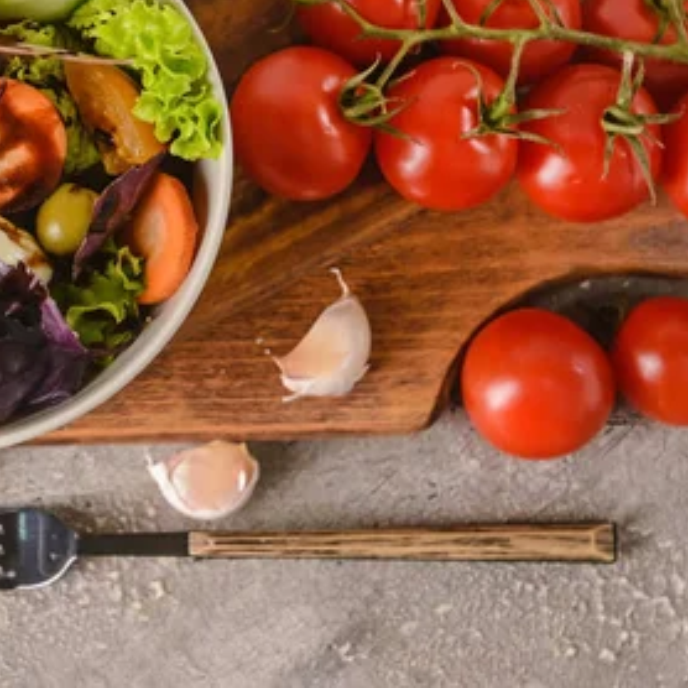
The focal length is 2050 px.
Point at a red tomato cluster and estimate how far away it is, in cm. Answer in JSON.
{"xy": [473, 107], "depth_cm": 52.1}
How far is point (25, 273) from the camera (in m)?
0.476
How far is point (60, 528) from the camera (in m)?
0.592
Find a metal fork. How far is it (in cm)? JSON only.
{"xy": [58, 548], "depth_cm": 59.2}
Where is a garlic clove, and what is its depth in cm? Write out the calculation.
Pixel: (330, 350)
Endpoints: (288, 402), (360, 303)
Size in pixels = √((360 − 288)² + (402 − 303)²) = 122 px
Physical size ≈ 3.2 cm
Distance from the camera = focal length × physical size ÷ size in pixels = 2050 × 3.2 ÷ 122 = 53.8 cm
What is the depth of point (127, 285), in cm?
49.0
